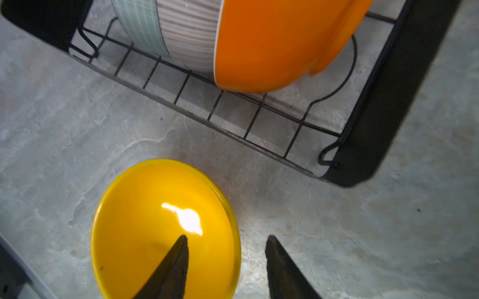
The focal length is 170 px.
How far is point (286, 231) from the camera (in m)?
0.156
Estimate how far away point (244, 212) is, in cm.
16.4
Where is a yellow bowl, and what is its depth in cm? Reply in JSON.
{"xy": [162, 201], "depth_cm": 15.0}
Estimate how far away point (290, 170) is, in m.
0.158
